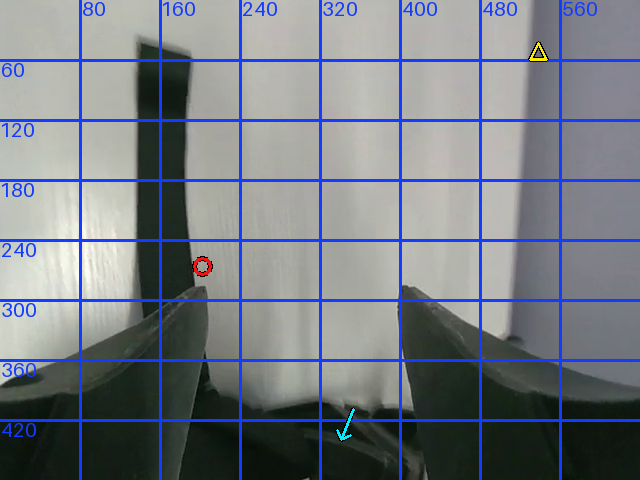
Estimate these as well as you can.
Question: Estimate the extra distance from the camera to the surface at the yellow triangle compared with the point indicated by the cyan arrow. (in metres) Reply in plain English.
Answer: The surface at the yellow triangle sits deeper in the scene than the point indicated by the cyan arrow, by 0.460 m.

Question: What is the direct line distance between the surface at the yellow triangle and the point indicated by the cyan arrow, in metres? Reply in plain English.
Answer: The vector from the surface at the yellow triangle to the point indicated by the cyan arrow has a length of 0.722 m.

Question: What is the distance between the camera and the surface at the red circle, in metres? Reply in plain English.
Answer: In this image, the depth of the surface at the red circle is roughly 0.271 m.

